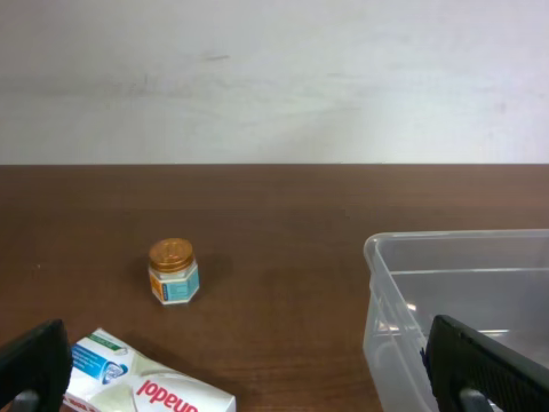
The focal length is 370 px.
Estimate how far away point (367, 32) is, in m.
0.54
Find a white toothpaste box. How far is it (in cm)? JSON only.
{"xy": [121, 382], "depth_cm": 23.8}
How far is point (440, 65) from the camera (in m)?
0.56
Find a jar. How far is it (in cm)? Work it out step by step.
Pixel: (173, 264)
Endpoints: (173, 238), (173, 303)
Span in pixels = 303 - 238 = 65 px
Physical span: about 5.9 cm
Depth = focal length * physical span / span in pixels = 370 * 5.9 / 65 = 33.6 cm
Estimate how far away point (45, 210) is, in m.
0.50
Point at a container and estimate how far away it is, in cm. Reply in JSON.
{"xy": [523, 282], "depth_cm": 28.8}
